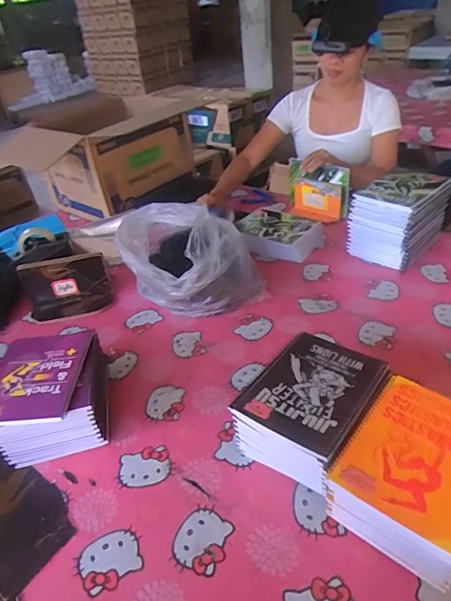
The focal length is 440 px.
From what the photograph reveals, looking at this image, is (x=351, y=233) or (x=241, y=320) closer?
(x=241, y=320)

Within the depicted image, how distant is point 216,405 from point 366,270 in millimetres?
536

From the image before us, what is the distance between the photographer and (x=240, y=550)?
0.582 meters

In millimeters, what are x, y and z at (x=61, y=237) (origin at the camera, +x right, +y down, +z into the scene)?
(-471, -180, 1263)

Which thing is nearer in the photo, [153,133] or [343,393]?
[343,393]

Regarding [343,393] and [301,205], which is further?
[301,205]

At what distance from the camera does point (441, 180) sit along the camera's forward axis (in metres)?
1.105

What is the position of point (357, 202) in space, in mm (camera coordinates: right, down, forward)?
(326, -241, 1085)

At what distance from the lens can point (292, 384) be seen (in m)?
0.650

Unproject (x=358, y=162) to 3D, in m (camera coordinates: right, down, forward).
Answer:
(0.462, -0.480, 1.533)

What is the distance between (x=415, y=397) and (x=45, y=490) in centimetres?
57.6

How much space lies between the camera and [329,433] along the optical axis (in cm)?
58.0

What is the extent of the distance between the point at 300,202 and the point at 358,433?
953mm

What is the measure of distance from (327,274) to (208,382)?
0.448 m

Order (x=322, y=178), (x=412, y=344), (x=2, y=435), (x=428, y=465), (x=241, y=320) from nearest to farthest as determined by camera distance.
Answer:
(x=428, y=465) < (x=2, y=435) < (x=412, y=344) < (x=241, y=320) < (x=322, y=178)

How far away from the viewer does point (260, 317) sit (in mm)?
981

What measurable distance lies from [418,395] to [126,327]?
64.9 cm

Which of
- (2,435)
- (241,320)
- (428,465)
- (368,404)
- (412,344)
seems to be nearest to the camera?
(428,465)

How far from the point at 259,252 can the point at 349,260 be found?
23.3 centimetres

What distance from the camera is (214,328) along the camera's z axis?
97.7 centimetres

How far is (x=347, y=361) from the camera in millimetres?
682

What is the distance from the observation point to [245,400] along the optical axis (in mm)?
645

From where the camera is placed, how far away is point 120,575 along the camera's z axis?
57.7cm
